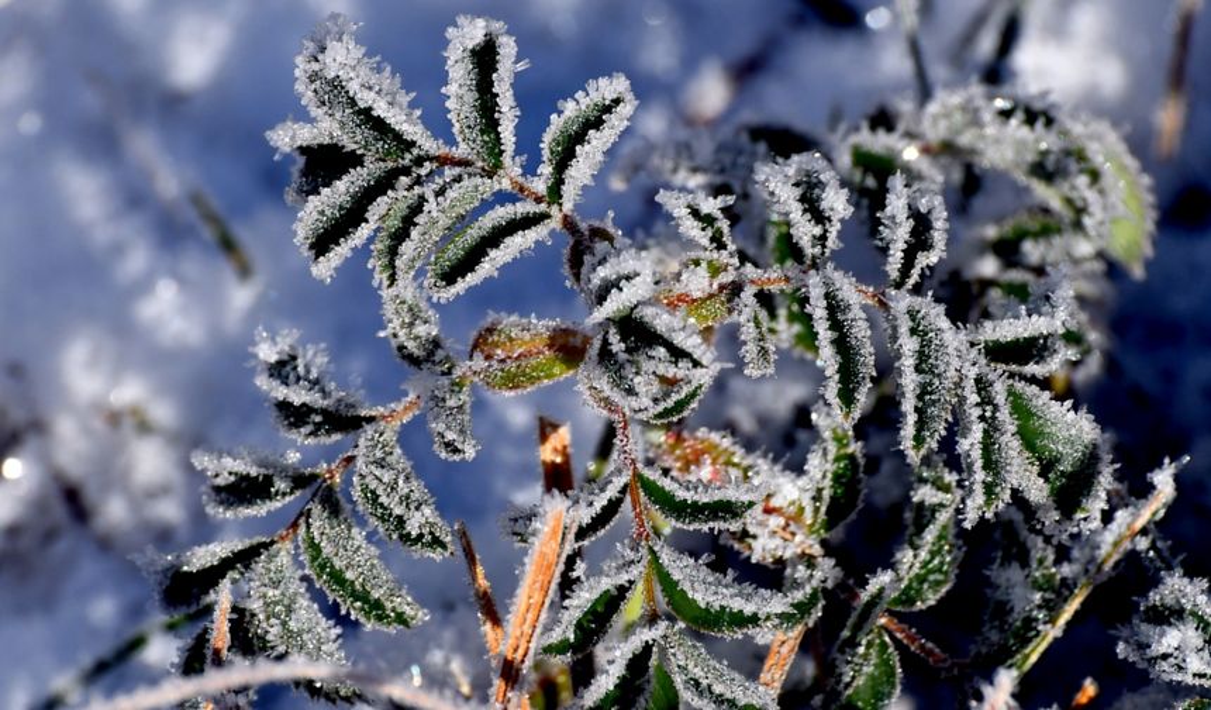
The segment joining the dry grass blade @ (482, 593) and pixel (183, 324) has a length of 4.9 cm.
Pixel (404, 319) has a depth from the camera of 11.5 cm.
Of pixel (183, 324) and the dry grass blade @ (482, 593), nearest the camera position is the dry grass blade @ (482, 593).
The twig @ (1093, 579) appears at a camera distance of 11.7 cm.
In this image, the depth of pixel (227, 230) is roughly 15.3 cm.
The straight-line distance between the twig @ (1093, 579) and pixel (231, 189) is 9.2 cm.
